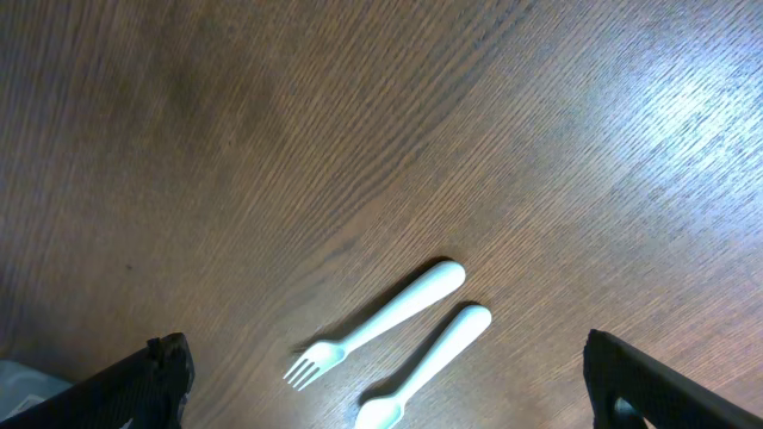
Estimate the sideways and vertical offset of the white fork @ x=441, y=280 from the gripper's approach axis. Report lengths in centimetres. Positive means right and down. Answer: (4.0, 7.0)
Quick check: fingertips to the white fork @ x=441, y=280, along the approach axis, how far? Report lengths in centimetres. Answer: 13.4
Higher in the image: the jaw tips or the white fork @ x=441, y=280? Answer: the white fork @ x=441, y=280
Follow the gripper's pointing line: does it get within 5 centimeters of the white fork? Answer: no
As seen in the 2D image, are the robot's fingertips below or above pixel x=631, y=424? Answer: above
